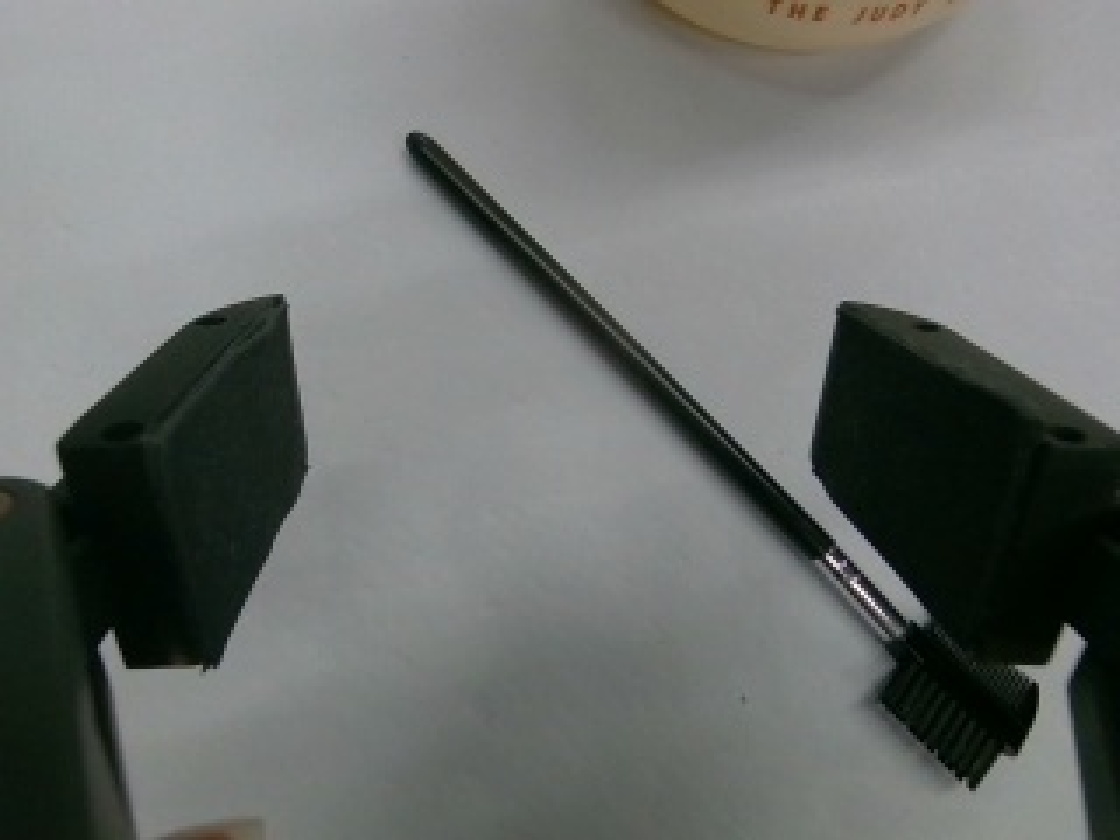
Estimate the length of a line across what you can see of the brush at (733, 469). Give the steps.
Actual size ≈ 16.5 cm
Edge pixels: (407, 143), (1016, 752)
Apparent size = √((1016 − 407)² + (752 − 143)²) = 861 px
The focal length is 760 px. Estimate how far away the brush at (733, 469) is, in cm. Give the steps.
Depth = focal length × actual size / apparent size = 760 × 16.5 / 861 = 14.6 cm
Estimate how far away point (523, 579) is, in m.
0.143
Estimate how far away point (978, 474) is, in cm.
8.2
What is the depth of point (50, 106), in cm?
15.4
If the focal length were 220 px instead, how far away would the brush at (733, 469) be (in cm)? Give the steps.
Depth = focal length × actual size / apparent size = 220 × 16.5 / 861 = 4.2 cm
